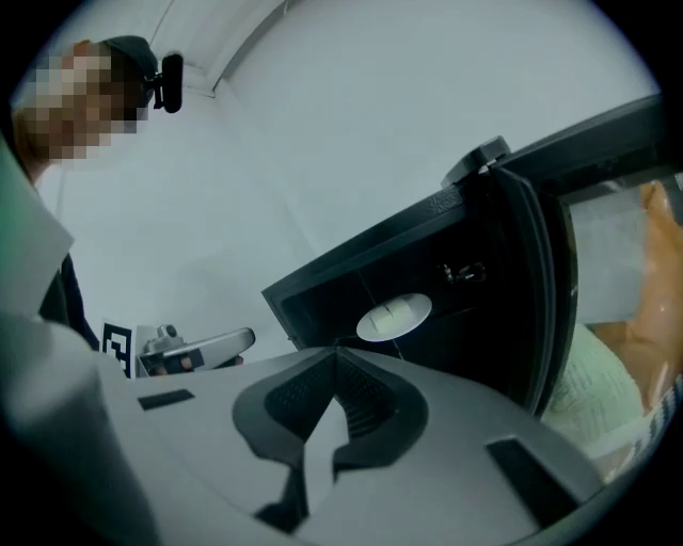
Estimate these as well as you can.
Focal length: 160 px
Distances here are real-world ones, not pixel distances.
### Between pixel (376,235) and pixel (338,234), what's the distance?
roughly 56.0 cm

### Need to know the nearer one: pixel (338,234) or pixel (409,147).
pixel (409,147)

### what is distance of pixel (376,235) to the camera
roughly 16.8 cm

